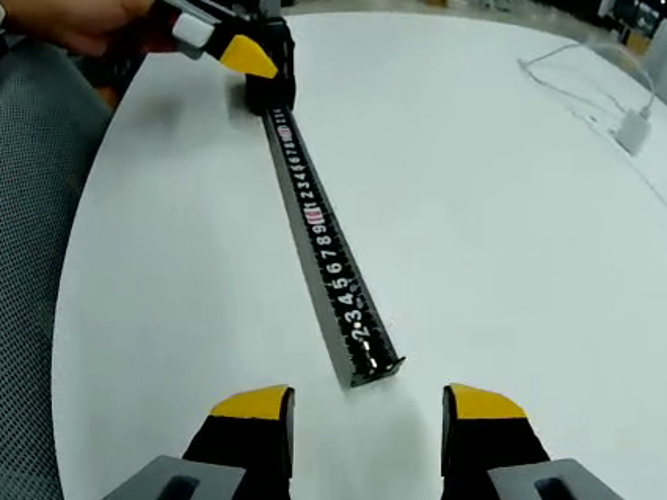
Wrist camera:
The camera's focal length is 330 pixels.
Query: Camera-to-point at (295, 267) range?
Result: 0.193 m
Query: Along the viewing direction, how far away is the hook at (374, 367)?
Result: 0.148 m
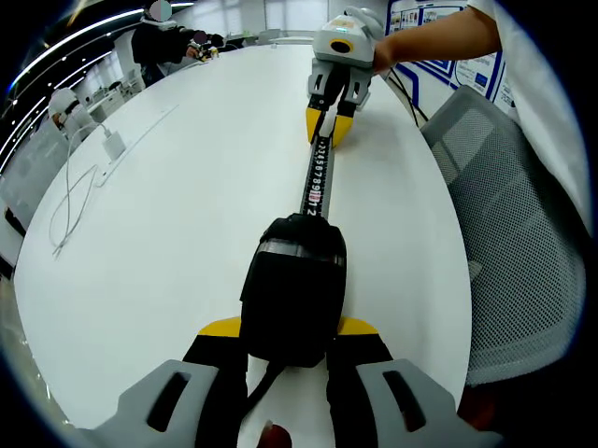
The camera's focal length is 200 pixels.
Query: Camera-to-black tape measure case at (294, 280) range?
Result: 0.073 m
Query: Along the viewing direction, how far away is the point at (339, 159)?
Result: 0.243 m
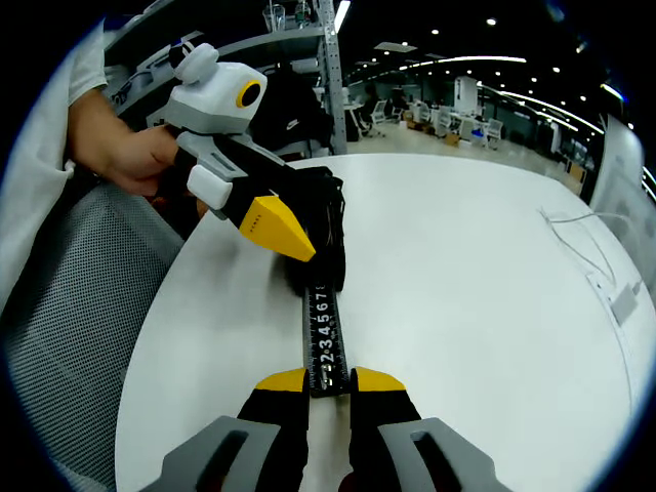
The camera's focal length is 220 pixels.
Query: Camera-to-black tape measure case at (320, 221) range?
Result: 0.161 m
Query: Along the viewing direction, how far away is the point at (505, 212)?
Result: 0.246 m
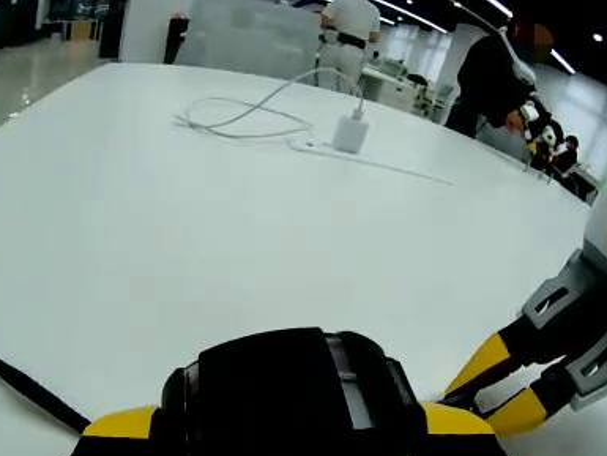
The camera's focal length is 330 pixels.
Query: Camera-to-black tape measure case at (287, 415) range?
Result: 0.074 m
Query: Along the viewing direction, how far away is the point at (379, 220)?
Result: 0.355 m
